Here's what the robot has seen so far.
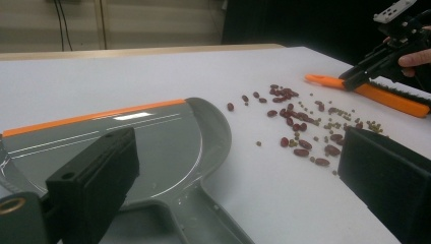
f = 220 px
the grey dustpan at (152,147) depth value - 8.1 in
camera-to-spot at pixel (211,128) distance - 9.5 in
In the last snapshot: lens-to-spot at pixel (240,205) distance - 6.8 in
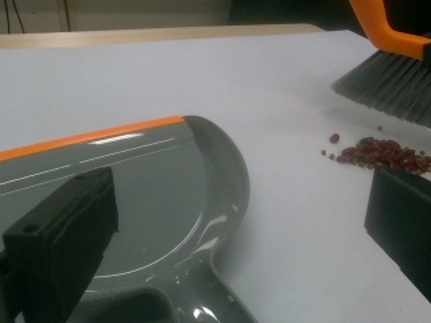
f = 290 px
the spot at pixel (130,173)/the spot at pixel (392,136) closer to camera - the spot at pixel (130,173)
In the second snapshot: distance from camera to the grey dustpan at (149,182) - 8.2 in
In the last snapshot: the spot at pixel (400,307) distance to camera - 6.9 in
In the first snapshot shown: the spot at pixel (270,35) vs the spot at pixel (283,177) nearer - the spot at pixel (283,177)
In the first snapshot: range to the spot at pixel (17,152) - 6.9 in
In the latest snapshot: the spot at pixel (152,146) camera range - 9.3 in
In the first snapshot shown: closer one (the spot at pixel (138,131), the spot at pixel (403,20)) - the spot at pixel (138,131)
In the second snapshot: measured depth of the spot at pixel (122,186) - 7.9 in
